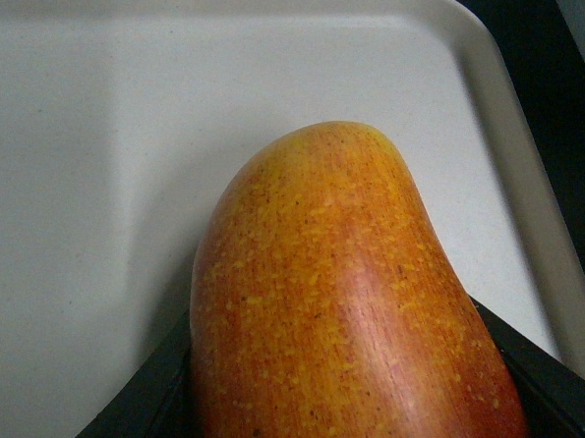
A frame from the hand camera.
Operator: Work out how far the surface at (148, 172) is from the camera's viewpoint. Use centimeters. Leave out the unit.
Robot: 12.0
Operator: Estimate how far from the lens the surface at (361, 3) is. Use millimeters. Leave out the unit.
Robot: 145
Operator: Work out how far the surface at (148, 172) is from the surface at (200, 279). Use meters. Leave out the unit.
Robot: 0.060
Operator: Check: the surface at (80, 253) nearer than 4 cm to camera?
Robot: no
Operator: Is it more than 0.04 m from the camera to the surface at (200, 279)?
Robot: yes
